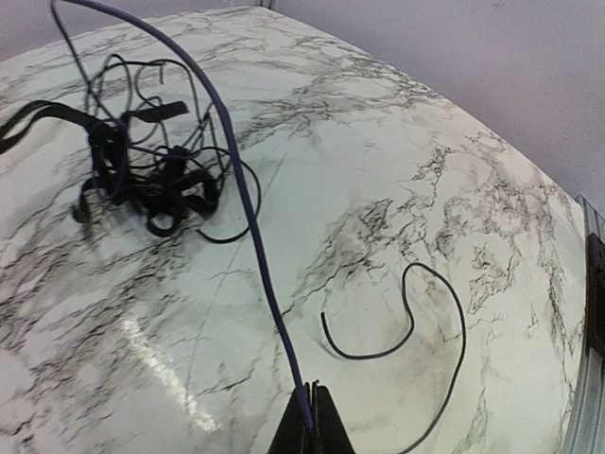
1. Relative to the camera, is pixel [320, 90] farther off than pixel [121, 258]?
Yep.
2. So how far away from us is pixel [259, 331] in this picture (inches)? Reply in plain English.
It's about 5.8 inches away.
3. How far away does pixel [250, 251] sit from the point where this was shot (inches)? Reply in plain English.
Close to 6.9 inches.
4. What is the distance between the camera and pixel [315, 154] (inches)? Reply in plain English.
Depth: 9.7 inches.
